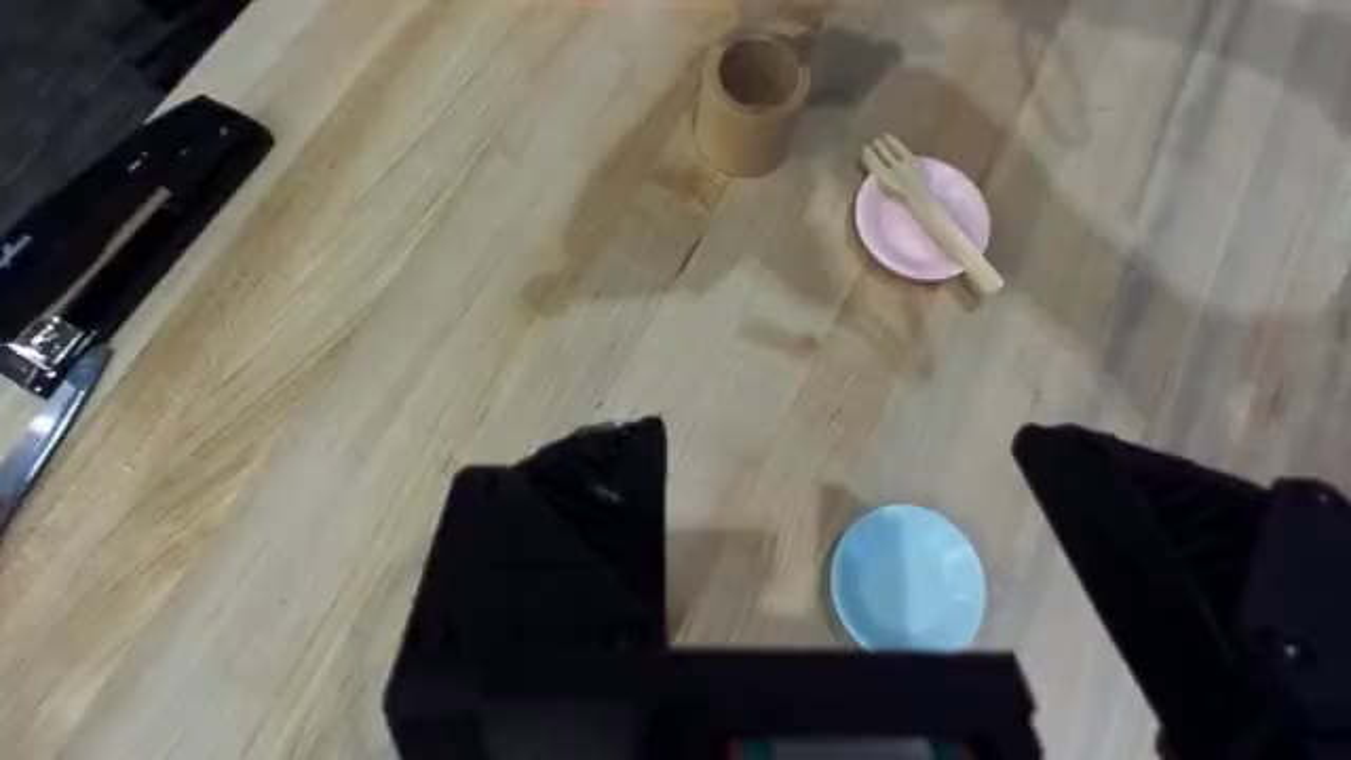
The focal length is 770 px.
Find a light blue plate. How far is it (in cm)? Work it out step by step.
Pixel: (908, 579)
Edges: (830, 577), (984, 577)
Apparent size = 984 − 830 = 154 px
Actual size ≈ 7.9 cm
Distance from the camera = focal length × actual size / apparent size = 770 × 7.9 / 154 = 39.5 cm
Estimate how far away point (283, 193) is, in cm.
44.0
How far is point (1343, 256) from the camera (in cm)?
46.9
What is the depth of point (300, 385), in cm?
40.9
